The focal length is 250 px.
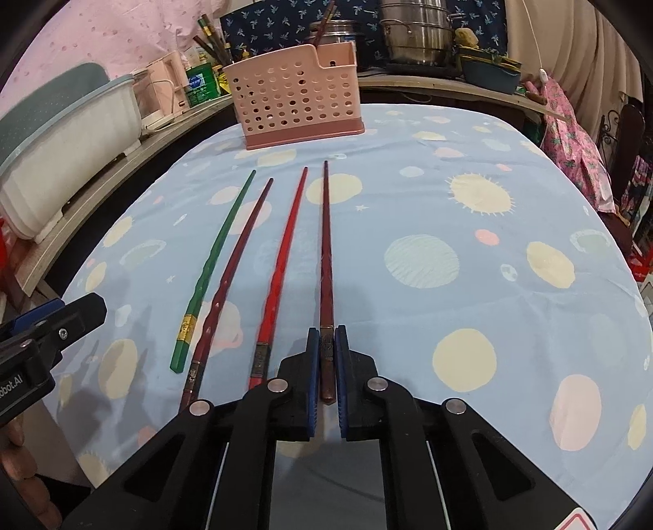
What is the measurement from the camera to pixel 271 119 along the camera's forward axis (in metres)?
0.313

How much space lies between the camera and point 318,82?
26.8 centimetres

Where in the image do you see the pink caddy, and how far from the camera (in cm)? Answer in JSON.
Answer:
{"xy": [300, 96], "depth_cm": 28.3}

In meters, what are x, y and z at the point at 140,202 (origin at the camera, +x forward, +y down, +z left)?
(0.319, -0.119, 0.308)

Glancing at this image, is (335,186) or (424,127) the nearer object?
(335,186)

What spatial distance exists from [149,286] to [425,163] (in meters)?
0.296

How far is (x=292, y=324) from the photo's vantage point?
0.461 ft

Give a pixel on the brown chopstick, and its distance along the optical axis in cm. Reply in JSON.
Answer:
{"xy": [327, 261], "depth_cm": 16.5}

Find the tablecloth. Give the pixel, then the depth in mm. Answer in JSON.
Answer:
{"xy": [449, 252], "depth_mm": 155}

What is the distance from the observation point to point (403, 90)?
59.2cm

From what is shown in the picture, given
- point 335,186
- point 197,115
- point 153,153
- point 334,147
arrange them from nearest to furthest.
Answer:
point 335,186
point 334,147
point 153,153
point 197,115

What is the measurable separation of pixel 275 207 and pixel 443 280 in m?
0.154

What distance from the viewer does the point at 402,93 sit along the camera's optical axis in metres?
0.614

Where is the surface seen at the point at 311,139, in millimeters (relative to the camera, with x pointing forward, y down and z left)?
(322, -191, 24)

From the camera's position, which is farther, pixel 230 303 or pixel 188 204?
pixel 188 204

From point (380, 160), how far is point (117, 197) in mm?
456

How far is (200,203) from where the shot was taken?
10.17 inches

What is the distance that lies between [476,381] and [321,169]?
240 mm

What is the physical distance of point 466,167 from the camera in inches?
8.86

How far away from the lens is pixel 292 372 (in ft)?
0.275
